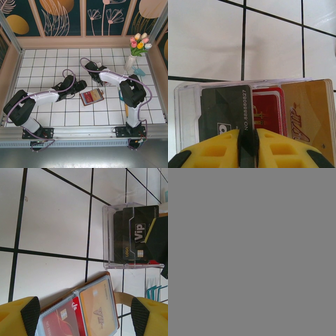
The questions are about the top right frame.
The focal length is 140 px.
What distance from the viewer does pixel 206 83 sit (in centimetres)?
14.7

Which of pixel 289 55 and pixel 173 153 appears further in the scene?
pixel 289 55

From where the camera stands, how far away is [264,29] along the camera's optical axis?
188 millimetres

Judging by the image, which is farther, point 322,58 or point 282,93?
point 322,58

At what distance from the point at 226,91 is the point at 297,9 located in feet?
0.632

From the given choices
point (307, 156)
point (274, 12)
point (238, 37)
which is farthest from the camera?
point (274, 12)

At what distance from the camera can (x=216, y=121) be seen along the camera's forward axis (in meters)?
0.108

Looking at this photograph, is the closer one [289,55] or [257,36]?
[257,36]

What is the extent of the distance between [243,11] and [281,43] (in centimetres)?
6.7

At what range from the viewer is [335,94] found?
24.0cm

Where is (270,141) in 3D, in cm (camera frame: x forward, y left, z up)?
(7.2, -0.9, -3.0)

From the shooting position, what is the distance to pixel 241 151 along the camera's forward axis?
91 mm

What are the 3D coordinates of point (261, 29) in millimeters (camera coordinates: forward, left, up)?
(186, -13, 73)

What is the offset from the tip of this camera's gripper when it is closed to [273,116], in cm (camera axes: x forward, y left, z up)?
(2.4, -2.1, 0.8)

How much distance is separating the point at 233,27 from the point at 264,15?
5.2 cm

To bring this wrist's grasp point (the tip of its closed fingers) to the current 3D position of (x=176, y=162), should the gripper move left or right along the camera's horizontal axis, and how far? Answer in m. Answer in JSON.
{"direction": "left", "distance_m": 0.028}

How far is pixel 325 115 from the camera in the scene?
11.6cm

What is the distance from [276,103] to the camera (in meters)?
0.116

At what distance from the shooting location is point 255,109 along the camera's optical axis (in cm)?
12.2

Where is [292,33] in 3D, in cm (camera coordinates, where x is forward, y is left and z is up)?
(21.0, -6.1, 7.5)

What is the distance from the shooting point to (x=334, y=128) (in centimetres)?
11.3

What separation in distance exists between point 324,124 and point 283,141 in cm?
6.2

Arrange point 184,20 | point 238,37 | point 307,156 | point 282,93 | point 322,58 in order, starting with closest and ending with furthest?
point 307,156 → point 282,93 → point 184,20 → point 238,37 → point 322,58

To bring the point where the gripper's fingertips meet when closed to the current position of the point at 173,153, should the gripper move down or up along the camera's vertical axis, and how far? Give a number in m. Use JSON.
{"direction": "down", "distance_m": 0.031}

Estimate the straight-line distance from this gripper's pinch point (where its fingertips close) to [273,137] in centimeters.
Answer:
2.2

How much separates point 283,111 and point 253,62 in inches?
3.20

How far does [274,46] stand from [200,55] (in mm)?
99
